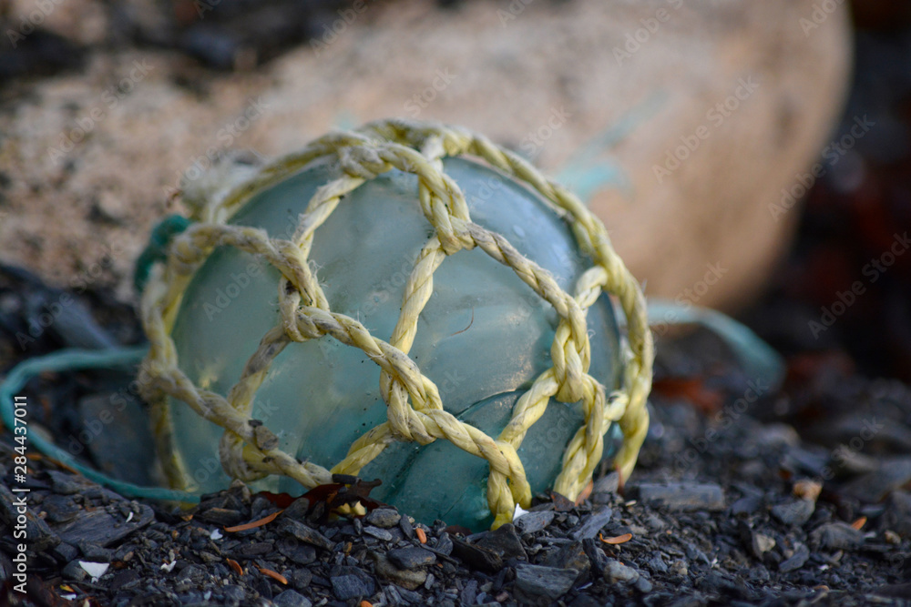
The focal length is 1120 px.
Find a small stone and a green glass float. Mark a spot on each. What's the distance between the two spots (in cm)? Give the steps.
Small stone: pixel (682, 496), depth ≈ 24.0 cm
Green glass float: pixel (394, 328), depth ≈ 20.7 cm
Difference in the image plane ≈ 7.1 cm
Depth difference = 24.0 - 20.7 = 3.3 cm
Total distance = √(difference in the image plane² + depth difference²) = √(7.1² + 3.3²) = 7.8 cm
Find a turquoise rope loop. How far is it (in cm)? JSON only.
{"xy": [158, 247], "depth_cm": 24.7}
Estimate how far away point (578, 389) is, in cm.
21.1
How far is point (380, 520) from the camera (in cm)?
20.6
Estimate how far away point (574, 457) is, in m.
0.217
